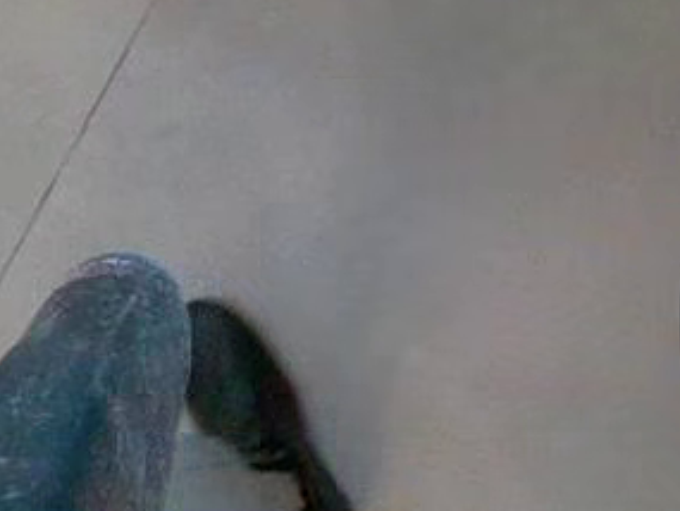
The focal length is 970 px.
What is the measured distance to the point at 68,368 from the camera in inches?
2.87

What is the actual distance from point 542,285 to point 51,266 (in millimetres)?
350

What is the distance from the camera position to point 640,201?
2.191ft

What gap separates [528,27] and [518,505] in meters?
0.332

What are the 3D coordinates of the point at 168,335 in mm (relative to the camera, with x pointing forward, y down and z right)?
(90, 7, -16)

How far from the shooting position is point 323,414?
0.669 metres

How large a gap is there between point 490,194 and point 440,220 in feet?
0.130

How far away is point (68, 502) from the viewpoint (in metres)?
0.063

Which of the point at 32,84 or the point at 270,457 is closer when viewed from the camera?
the point at 270,457

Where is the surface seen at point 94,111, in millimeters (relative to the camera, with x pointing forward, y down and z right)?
(711, -106, -181)

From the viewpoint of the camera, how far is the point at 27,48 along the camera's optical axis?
72.0 centimetres

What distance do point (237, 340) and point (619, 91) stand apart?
0.317 metres

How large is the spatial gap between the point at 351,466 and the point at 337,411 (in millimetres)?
38

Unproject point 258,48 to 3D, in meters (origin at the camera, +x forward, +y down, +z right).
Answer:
(0.705, -0.151, -0.059)

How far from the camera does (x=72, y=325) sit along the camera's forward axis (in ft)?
0.262

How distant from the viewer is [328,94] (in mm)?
696

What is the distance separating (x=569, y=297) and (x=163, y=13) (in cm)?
35.9

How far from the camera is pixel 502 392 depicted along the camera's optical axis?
26.05 inches

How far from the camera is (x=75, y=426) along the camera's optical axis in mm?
68
